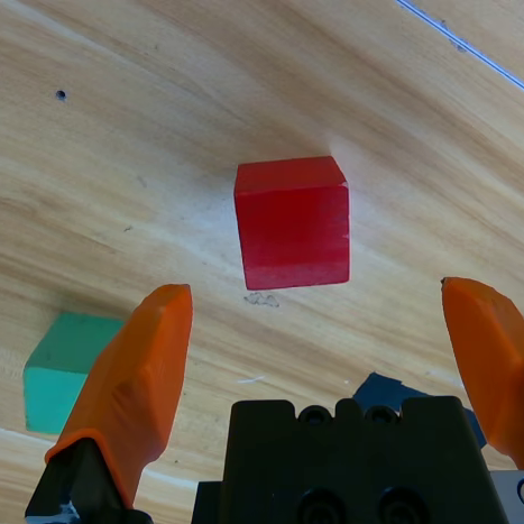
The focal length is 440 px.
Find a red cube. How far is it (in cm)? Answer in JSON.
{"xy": [293, 223], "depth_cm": 15.8}
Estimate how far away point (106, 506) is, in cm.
7.9
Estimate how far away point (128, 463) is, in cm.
9.1
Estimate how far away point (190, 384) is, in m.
0.24
